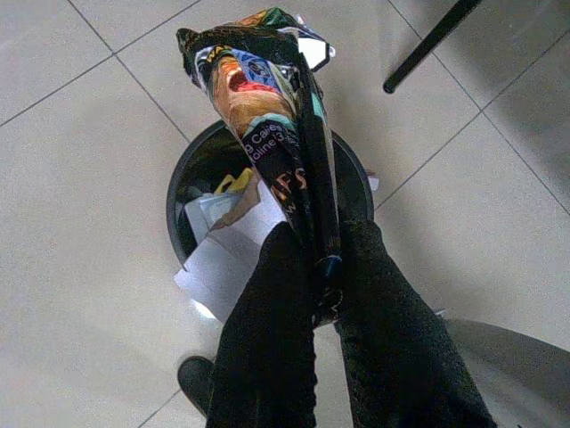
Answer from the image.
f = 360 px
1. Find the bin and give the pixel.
x=183, y=192
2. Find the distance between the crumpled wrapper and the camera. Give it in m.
0.103
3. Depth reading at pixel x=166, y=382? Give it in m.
0.590
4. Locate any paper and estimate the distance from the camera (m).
x=223, y=263, 0.400 metres
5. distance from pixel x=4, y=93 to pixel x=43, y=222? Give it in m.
0.232
